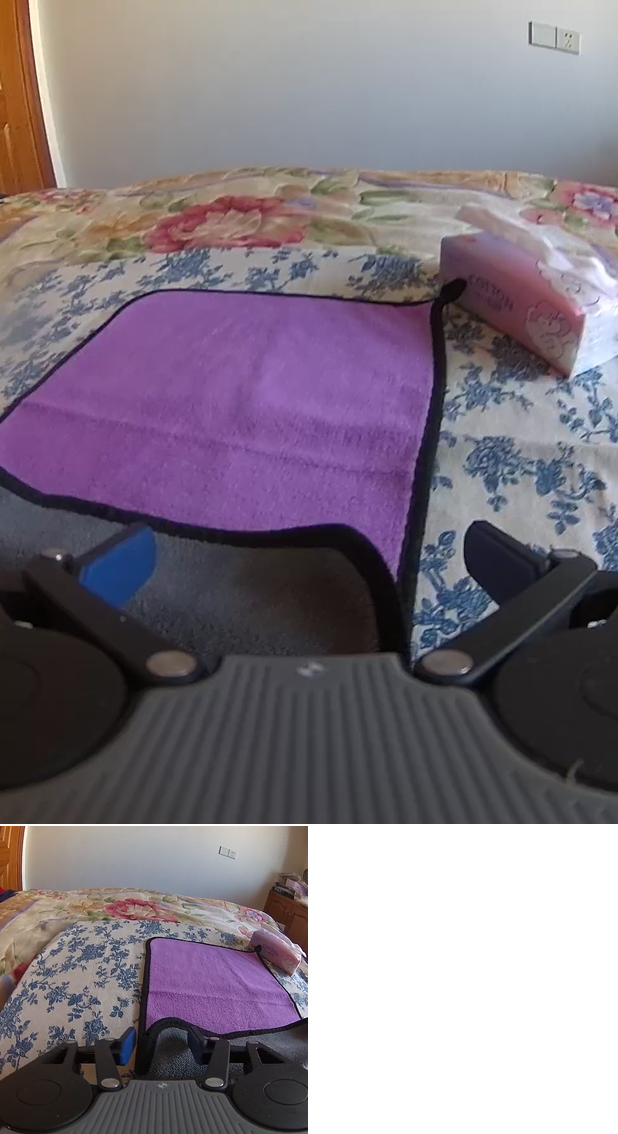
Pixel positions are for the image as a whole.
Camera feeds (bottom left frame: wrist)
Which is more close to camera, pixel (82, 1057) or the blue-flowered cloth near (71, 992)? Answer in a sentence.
Pixel (82, 1057) is the nearer one.
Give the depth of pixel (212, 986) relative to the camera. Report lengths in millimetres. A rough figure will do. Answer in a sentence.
I'd say 271 millimetres.
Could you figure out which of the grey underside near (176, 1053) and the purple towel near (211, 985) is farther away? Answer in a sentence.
The purple towel is the more distant one.
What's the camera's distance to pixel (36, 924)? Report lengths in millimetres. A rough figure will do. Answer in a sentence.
Pixel (36, 924) sits about 432 millimetres away.
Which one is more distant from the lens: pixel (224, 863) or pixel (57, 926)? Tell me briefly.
Pixel (224, 863), by depth.
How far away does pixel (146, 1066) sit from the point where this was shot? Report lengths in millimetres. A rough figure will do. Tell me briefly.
About 129 millimetres from the camera.
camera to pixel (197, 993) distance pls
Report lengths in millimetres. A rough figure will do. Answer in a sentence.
I'd say 253 millimetres.
